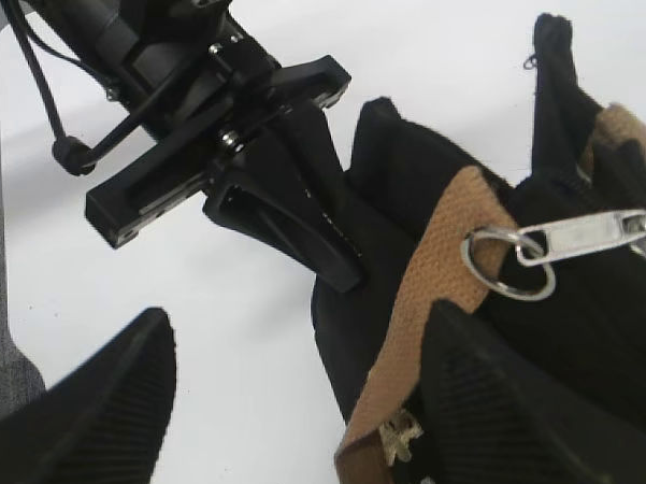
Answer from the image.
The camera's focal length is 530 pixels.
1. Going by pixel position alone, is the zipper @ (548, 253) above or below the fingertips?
In the photo, the zipper @ (548, 253) is above the fingertips.
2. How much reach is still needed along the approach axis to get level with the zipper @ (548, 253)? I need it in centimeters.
Measured along the approach axis, the fingertips are short of the zipper @ (548, 253) by 1.6 cm.
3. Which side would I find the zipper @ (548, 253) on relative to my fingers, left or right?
To bring the tool in line with the zipper @ (548, 253), nudge it right.
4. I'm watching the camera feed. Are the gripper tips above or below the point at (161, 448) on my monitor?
The gripper tips appear above the point at (161, 448) in the image.
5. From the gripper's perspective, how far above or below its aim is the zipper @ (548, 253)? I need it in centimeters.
To bring the jaws onto the zipper @ (548, 253) vertically in the wrist view, the gripper should travel 1.6 cm up.
